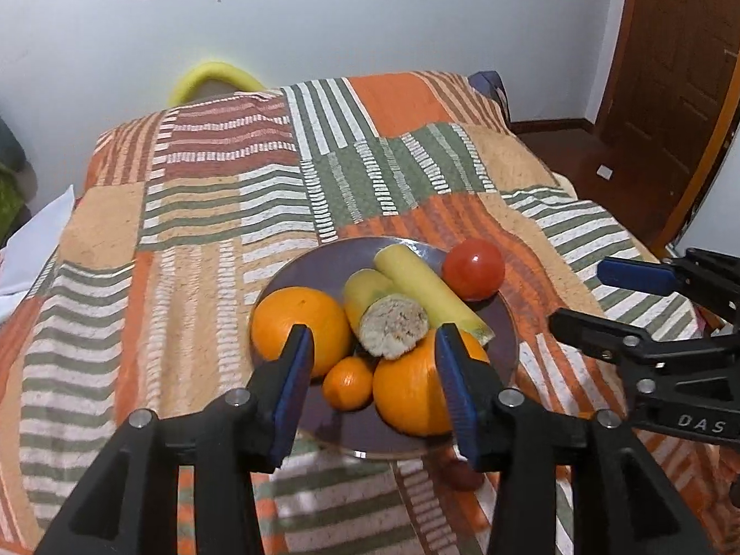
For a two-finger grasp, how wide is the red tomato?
Something like 4.9 cm.

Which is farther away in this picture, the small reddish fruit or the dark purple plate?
The dark purple plate is further away.

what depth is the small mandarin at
Around 18.5 cm.

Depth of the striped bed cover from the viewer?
Approximately 31.0 cm.

